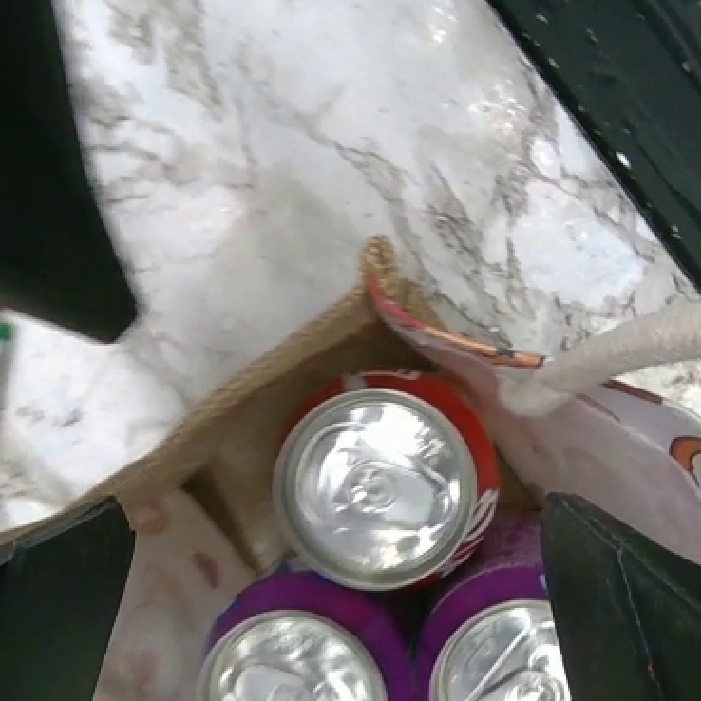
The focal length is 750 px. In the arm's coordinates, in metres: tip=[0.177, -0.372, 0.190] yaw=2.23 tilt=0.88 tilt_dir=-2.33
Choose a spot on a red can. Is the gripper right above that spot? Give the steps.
Red can: at (382, 485)
Spot straight below the gripper: (375, 488)
Gap right in the picture ~ 0.002 m
Gap up in the picture ~ 0.001 m
Picture right, in the arm's axes = (cos(yaw), sin(yaw)) = (cos(2.23), sin(2.23)) = (-0.612, 0.790)
Picture up, in the arm's axes = (-sin(yaw), cos(yaw)) = (-0.790, -0.612)
Move = gap right * picture right + gap up * picture up = 0.002 * (-0.612, 0.790) + 0.001 * (-0.790, -0.612) = (-0.002, 0.001) m
Target = tip + move = (0.177, -0.372) + (-0.002, 0.001) = (0.175, -0.371) m
Distance to move = sqrt((-0.002)**2 + 0.001**2) = 0.002 m
Lined up (within 0.02 m)? 0.002 < 0.02, so yes
